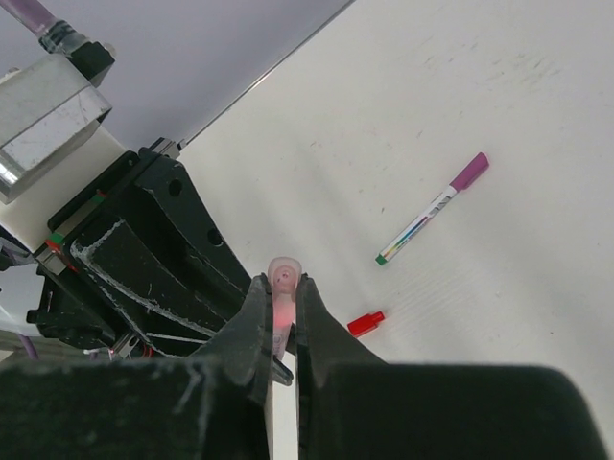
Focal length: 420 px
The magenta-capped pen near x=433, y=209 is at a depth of 39 cm.
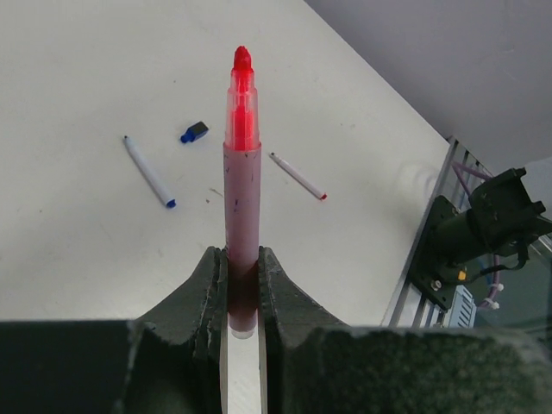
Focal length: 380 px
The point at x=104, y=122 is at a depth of 36 cm.
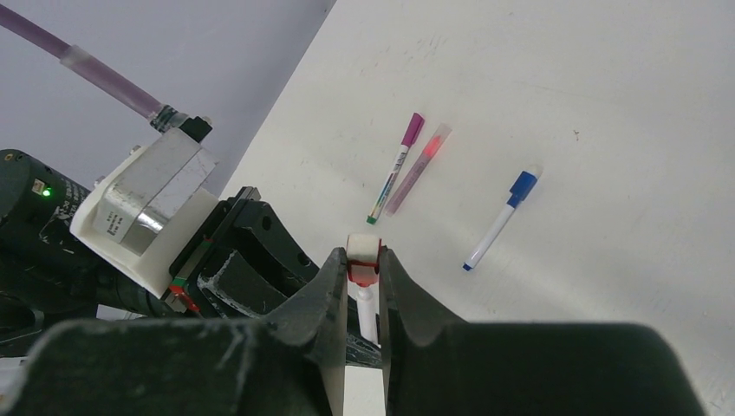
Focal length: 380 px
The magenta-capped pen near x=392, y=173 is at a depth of 43 cm.
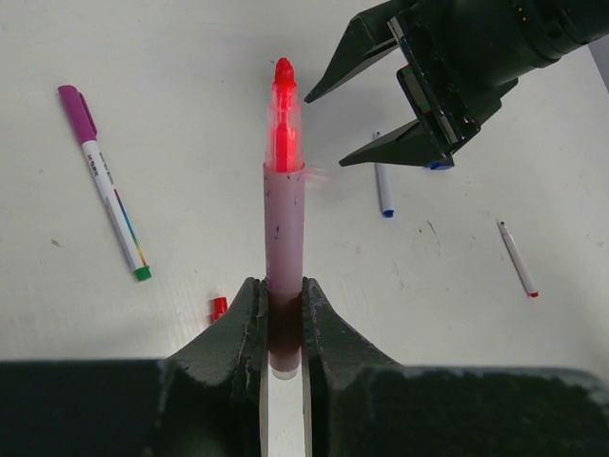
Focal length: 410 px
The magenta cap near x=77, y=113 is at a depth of 27 cm.
